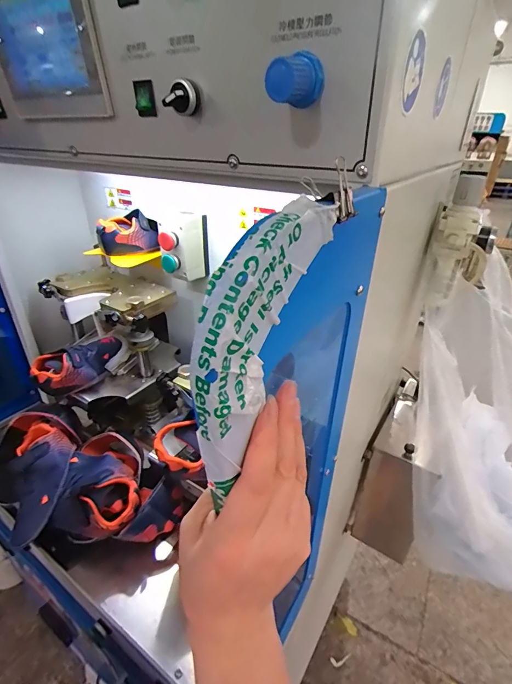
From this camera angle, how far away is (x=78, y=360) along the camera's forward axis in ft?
2.37

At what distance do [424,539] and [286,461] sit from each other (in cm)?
64.9

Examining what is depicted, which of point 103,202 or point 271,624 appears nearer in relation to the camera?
point 271,624

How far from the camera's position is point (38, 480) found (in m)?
0.65

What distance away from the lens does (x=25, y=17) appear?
1.270 ft

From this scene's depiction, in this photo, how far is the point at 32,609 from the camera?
1.28m

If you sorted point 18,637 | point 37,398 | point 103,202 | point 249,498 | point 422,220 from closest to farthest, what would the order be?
point 249,498 → point 422,220 → point 103,202 → point 37,398 → point 18,637

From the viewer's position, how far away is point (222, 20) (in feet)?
1.03

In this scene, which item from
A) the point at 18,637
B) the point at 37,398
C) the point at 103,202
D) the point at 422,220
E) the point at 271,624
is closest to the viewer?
the point at 271,624

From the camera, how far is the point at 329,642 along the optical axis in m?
1.18

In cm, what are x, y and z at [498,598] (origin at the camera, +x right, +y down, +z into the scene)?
(86.7, 91.6, 127.8)

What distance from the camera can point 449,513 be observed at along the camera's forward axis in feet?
2.14

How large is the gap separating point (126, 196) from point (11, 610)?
4.878 ft

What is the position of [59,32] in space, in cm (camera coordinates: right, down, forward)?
(-21.2, -33.3, 38.5)

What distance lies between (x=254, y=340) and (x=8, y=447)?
793mm

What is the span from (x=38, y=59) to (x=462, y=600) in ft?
6.08

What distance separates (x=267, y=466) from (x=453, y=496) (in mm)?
593

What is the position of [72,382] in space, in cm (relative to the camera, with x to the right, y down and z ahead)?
(-37.4, 8.2, 72.7)

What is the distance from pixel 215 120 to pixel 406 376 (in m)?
0.76

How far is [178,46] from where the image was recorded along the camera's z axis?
317 mm

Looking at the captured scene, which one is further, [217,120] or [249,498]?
[217,120]

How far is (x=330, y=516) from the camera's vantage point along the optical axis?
73.8 cm

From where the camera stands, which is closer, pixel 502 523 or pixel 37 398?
pixel 502 523
